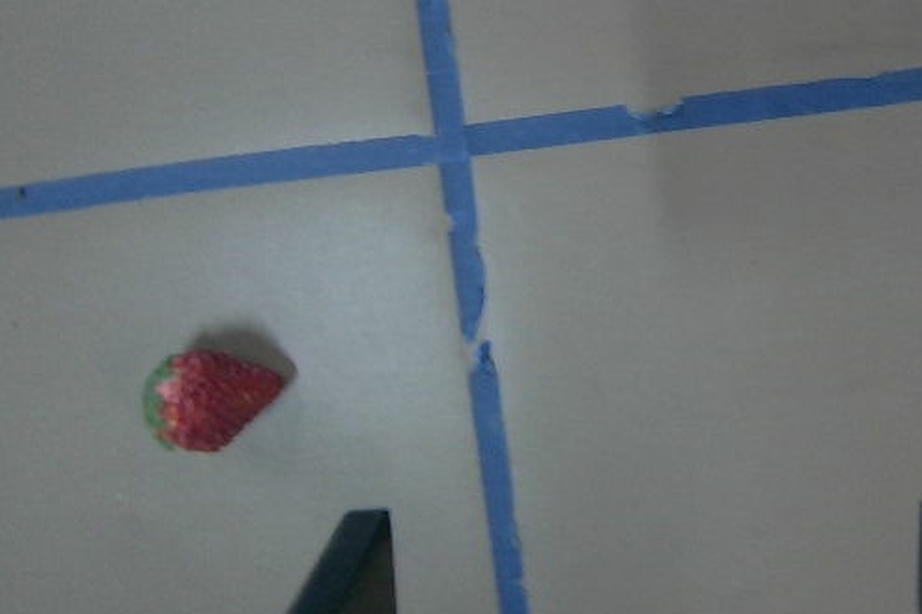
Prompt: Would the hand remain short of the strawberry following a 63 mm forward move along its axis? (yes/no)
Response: Yes

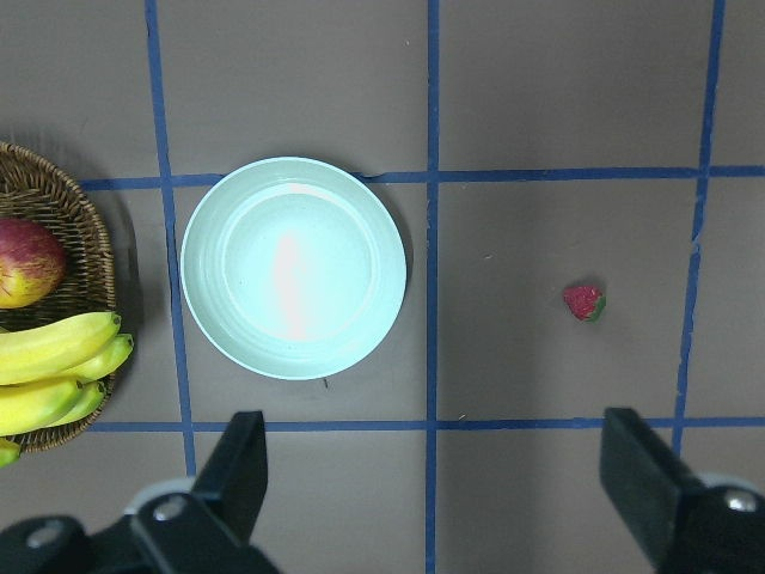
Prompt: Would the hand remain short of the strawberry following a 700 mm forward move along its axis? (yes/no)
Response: No

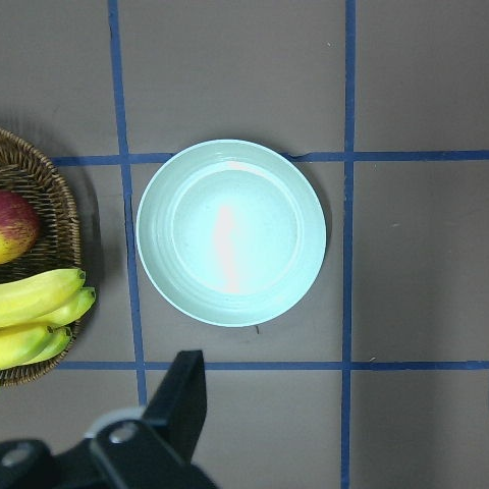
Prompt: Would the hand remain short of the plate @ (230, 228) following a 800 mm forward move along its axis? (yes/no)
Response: No

